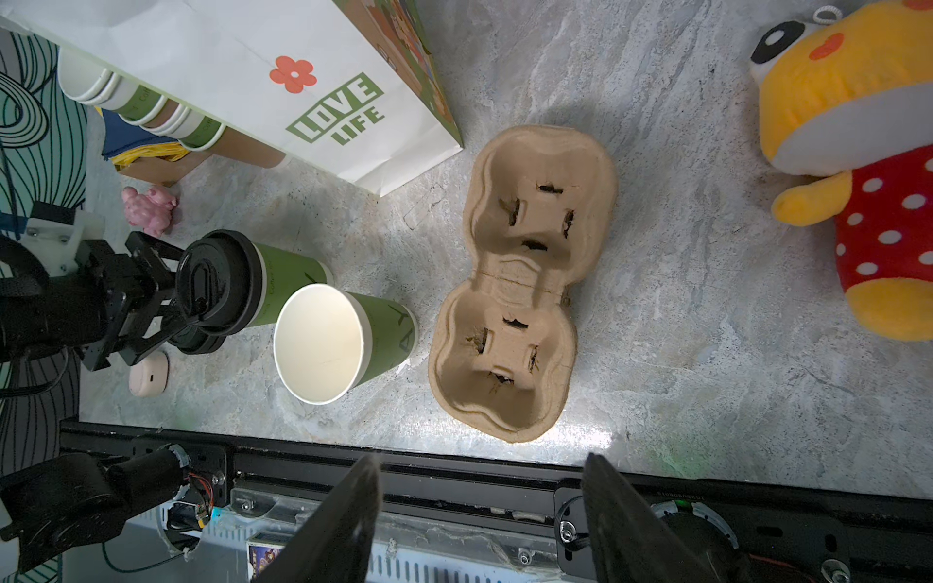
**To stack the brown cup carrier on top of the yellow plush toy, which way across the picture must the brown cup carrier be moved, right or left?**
right

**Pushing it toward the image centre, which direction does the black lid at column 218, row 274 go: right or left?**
right

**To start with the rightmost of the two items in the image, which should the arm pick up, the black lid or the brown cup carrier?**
the brown cup carrier

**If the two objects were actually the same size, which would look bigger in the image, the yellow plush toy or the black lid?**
the yellow plush toy

